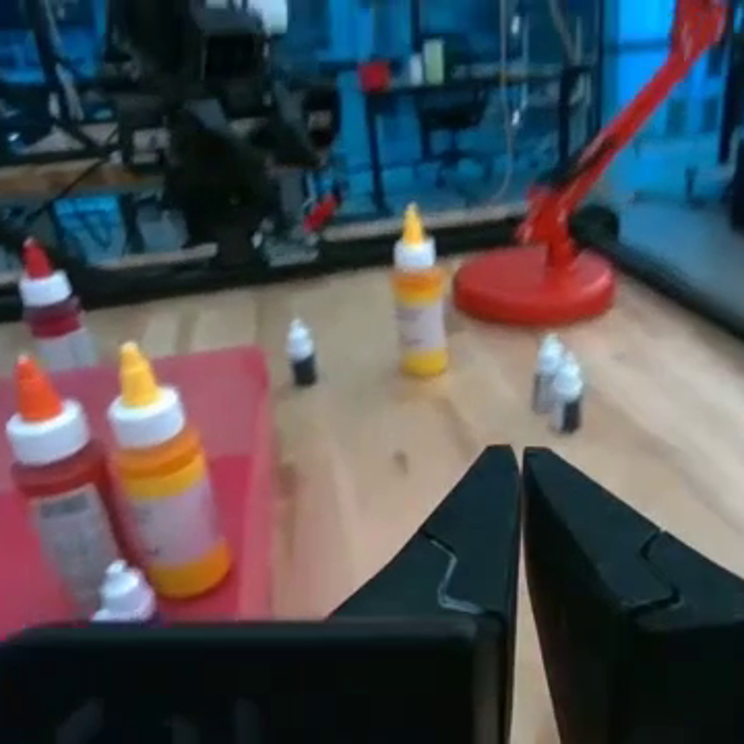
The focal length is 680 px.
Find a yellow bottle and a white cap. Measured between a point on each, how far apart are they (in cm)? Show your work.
Yellow bottle: pixel (420, 277), depth: about 46.5 cm
White cap: pixel (48, 441), depth: about 26.1 cm
Difference in the image plane: about 16.1 cm
Depth difference = 46.5 - 26.1 = 20.4 cm
Total distance = sqrt(difference in the image plane^2 + depth difference^2) = sqrt(16.1^2 + 20.4^2) = 26.0 cm
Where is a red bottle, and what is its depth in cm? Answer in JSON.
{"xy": [52, 313], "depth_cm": 44.8}
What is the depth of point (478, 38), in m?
3.738
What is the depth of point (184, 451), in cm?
28.2
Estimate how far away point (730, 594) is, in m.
0.062
